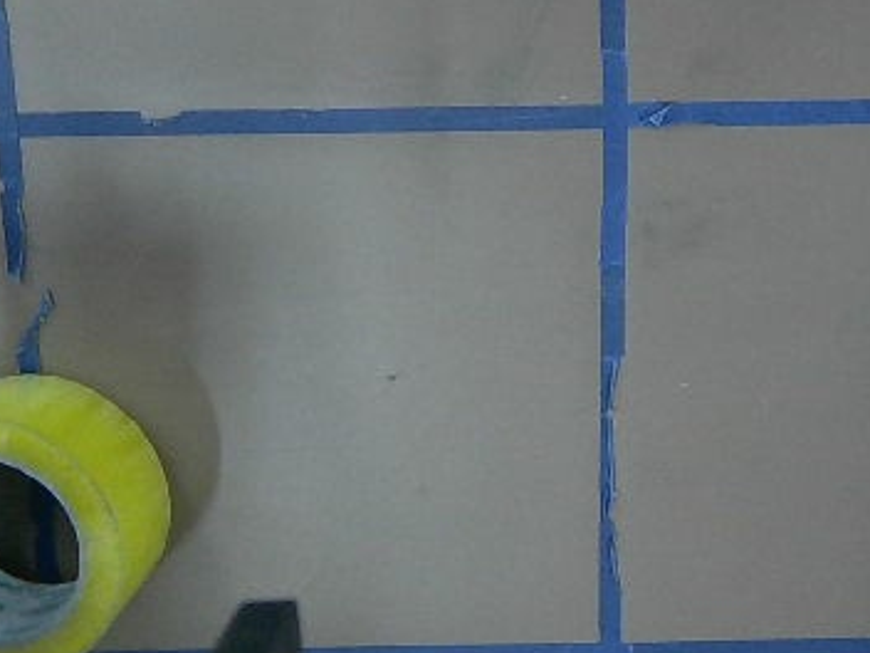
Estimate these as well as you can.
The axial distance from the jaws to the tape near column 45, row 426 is 28.6 centimeters.
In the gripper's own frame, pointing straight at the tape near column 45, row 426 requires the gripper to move down.
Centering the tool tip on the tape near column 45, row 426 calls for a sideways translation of 21.4 centimeters to the left.
